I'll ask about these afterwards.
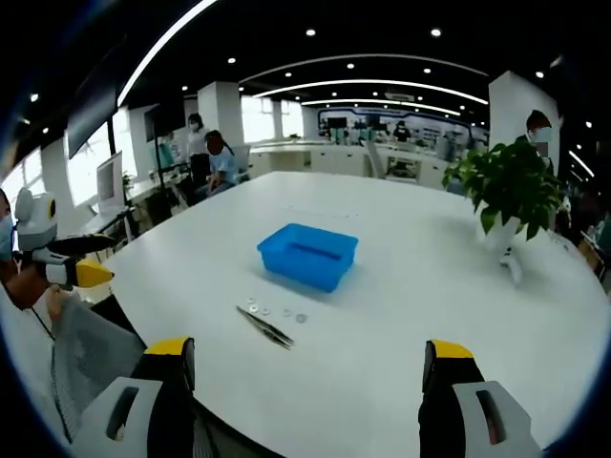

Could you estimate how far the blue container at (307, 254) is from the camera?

451 mm

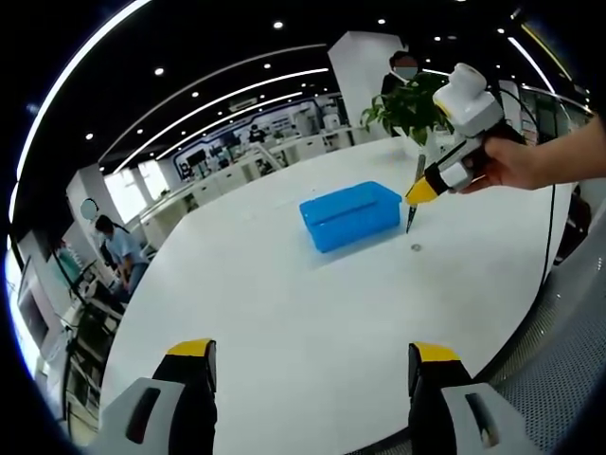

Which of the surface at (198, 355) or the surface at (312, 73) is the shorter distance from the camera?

The surface at (198, 355)

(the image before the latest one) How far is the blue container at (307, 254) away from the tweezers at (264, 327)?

204 mm

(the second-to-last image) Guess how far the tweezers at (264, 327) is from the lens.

290 mm

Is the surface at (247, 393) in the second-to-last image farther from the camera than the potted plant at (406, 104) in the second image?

No

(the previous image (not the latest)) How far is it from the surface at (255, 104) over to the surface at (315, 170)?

3529 mm

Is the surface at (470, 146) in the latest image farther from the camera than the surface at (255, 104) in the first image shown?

No

